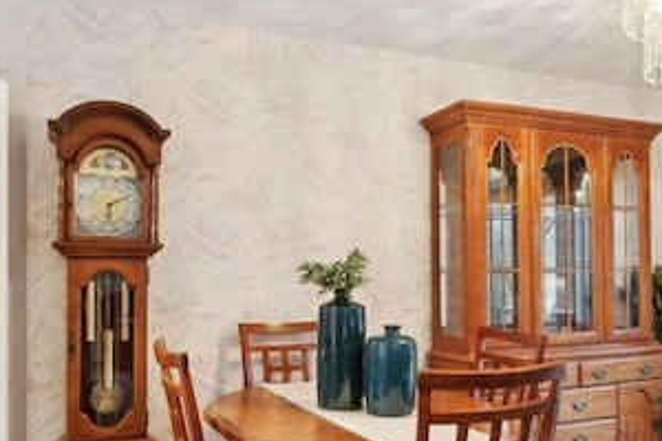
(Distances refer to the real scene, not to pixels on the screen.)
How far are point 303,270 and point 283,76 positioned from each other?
132cm

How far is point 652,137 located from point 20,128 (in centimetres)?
325

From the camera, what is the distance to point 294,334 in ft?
11.1

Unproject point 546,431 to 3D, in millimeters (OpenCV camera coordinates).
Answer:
(552, 538, 1619)

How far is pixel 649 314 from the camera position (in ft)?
12.2

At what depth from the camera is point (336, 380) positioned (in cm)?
232

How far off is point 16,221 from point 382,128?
6.01 ft

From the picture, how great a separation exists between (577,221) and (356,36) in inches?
60.8

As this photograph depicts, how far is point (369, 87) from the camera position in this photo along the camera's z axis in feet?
12.2

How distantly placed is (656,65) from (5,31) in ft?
8.47

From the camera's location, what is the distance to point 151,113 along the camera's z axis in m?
3.32

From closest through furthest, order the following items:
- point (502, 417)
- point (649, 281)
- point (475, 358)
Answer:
1. point (502, 417)
2. point (475, 358)
3. point (649, 281)

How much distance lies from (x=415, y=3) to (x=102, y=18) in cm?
142

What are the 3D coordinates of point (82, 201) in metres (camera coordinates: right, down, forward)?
(-1.00, -0.06, 2.88)

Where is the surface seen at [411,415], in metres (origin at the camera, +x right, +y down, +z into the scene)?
(0.27, 0.65, 2.16)

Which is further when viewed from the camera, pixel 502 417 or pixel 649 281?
pixel 649 281

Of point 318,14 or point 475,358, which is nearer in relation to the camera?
point 475,358

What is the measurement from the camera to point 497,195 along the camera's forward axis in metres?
3.53

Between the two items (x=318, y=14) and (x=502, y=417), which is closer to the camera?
(x=502, y=417)

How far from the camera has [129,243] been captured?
2866 millimetres

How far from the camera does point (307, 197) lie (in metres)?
3.53

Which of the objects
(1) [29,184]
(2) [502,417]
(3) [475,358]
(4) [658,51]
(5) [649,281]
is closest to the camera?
(2) [502,417]

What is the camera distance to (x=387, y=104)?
3745mm
